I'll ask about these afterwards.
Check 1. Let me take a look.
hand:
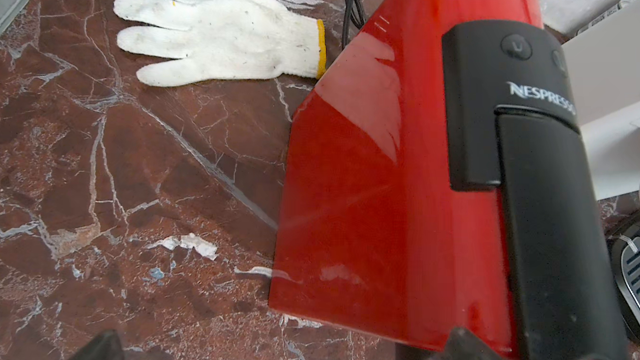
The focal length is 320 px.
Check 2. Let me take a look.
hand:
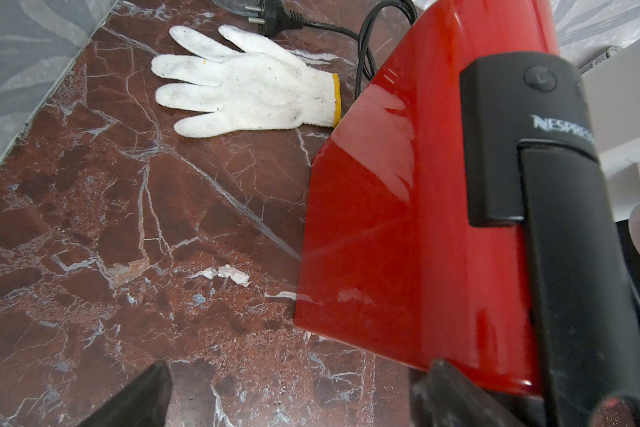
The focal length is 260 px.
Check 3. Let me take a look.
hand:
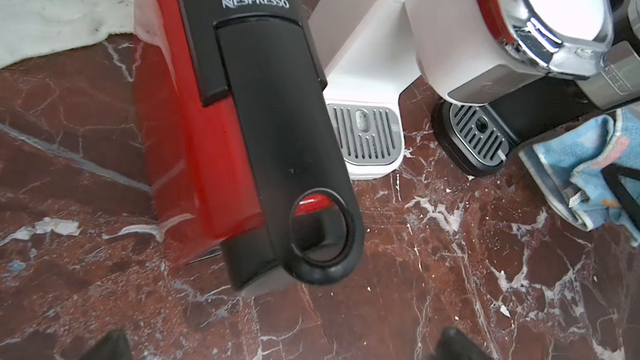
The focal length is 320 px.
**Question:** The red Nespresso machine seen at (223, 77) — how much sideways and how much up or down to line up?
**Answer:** Move the gripper 2.4 cm left and 5.8 cm up.

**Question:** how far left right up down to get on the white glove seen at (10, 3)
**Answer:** Shift 25.2 cm left and 7.8 cm up.

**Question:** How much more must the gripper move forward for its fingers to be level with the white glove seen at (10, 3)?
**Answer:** Close to 26.5 cm.

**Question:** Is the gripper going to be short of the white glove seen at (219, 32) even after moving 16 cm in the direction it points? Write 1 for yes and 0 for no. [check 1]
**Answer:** 1

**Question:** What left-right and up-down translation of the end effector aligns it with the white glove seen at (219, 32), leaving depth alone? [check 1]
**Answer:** Move 6.5 cm left and 5.2 cm up.

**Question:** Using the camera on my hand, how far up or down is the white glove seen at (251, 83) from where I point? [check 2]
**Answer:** Go 9.4 cm up.

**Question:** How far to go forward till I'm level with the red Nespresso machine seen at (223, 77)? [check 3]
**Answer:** 6.8 cm or so.

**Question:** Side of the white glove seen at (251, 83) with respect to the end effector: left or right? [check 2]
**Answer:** For the white glove seen at (251, 83), it's left.

